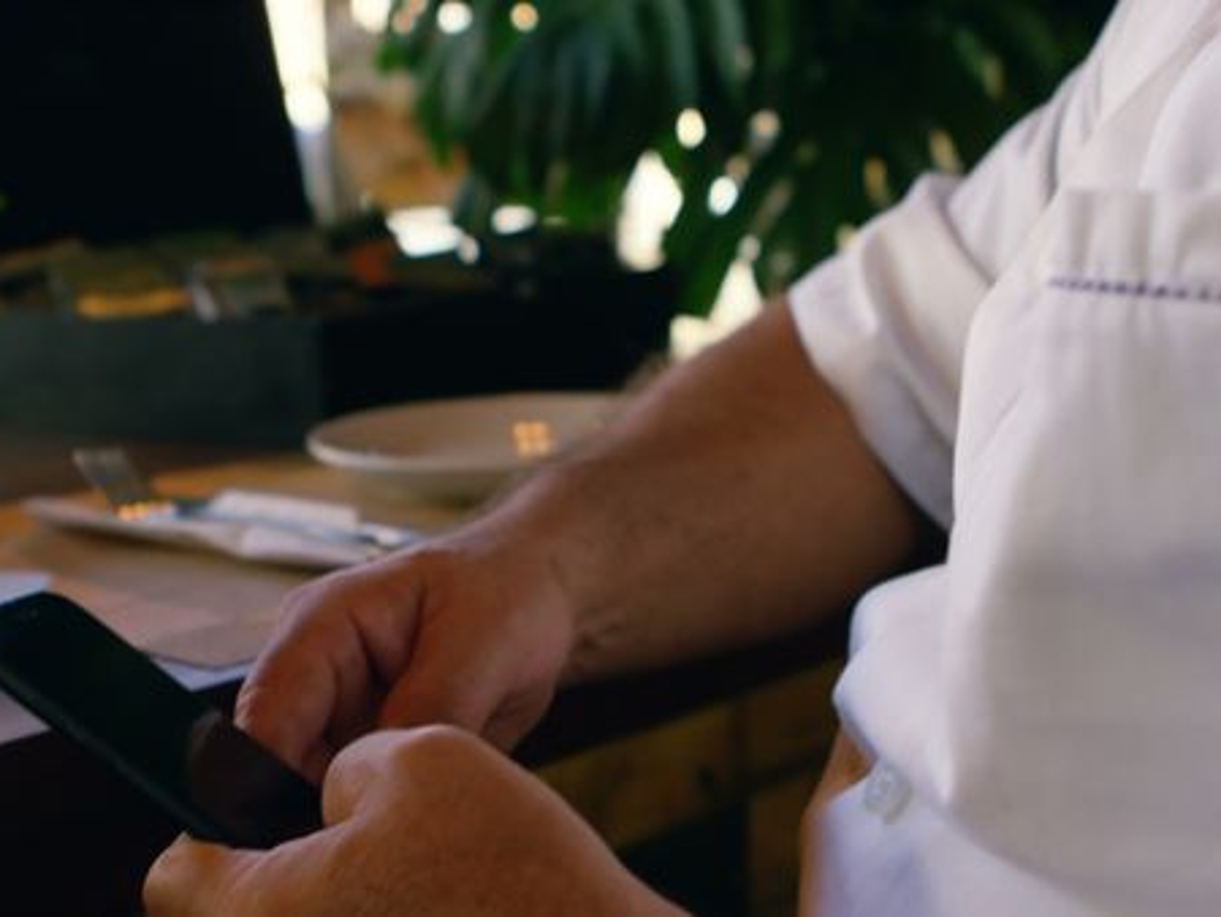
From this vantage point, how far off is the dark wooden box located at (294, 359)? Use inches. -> 50.9 in
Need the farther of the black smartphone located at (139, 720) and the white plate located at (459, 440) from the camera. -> the white plate
